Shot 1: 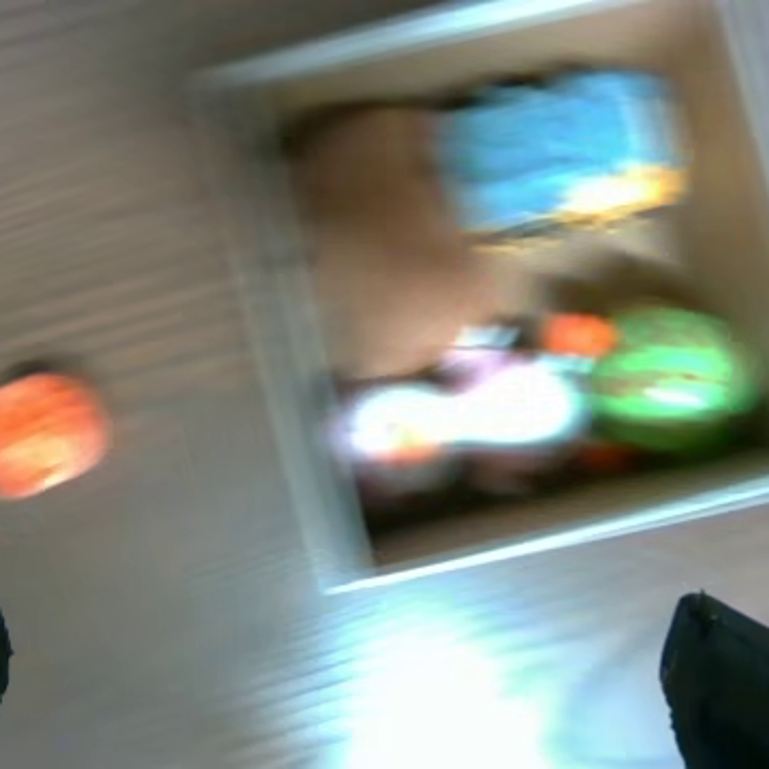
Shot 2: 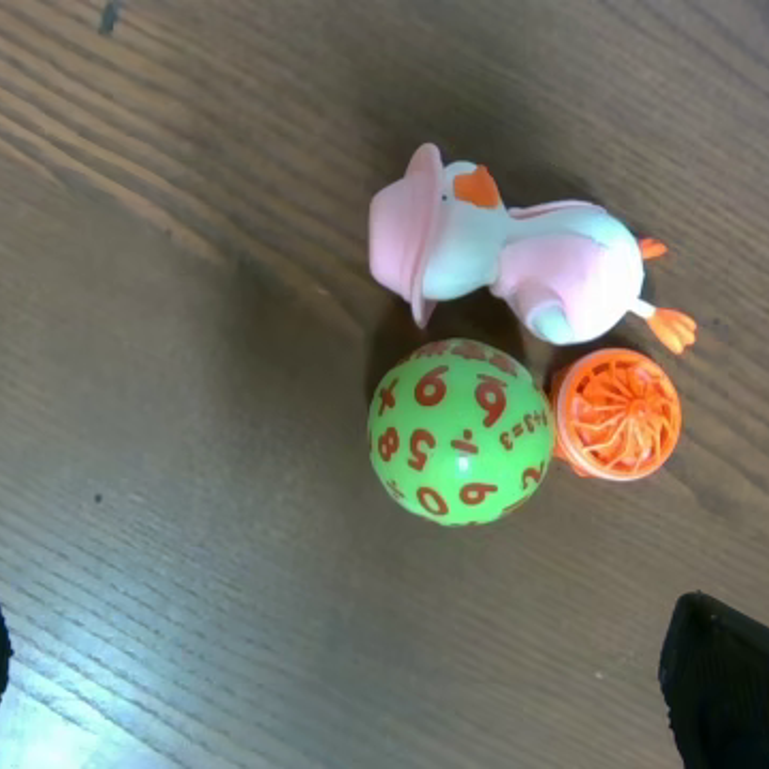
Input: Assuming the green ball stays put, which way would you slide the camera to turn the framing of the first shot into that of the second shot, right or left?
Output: right
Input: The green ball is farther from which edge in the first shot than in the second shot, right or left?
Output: left
